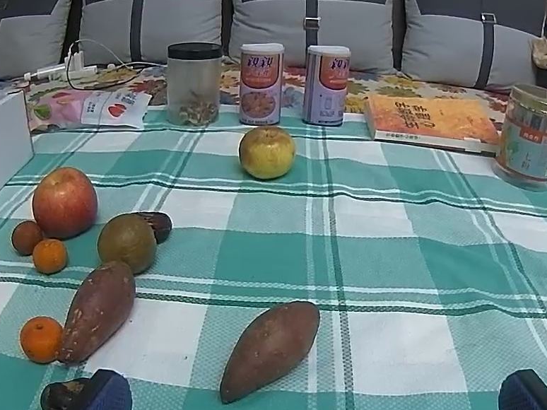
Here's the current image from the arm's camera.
Q1. A person facing toward the camera: which side of the orange book is the yellow-green apple on for them, right or left?
A1. right

Q2. From the camera's view, the orange book is on which side of the yellow-green apple: left or right?
A2. right

Q3. Going by the picture, should the printed tub located at (x=533, y=147) be shifted right or left to make it more off-centre?
A3. right

